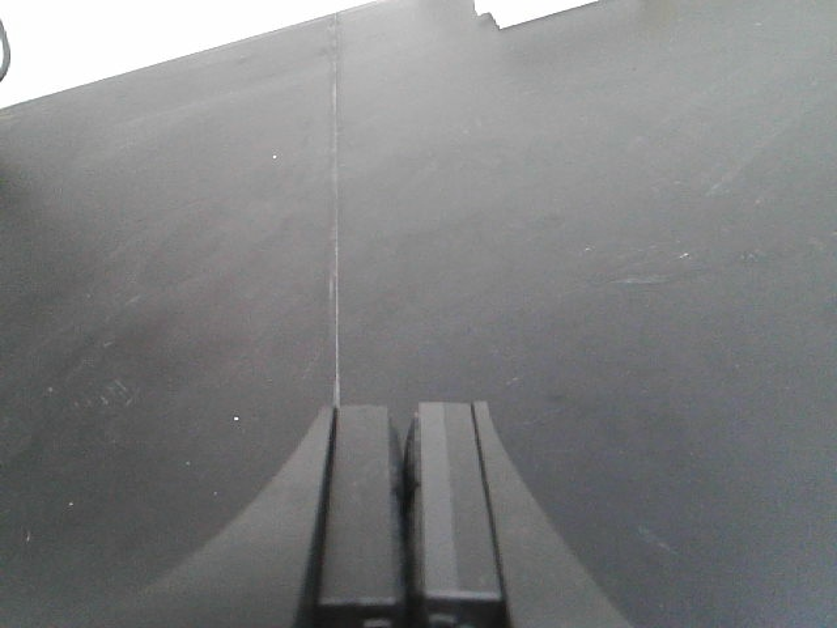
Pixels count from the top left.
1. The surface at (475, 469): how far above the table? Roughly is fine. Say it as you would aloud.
five inches
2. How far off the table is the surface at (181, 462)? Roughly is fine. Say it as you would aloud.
zero inches
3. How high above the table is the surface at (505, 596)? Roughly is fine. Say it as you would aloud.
six inches
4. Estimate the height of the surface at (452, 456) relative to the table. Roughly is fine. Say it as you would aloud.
five inches
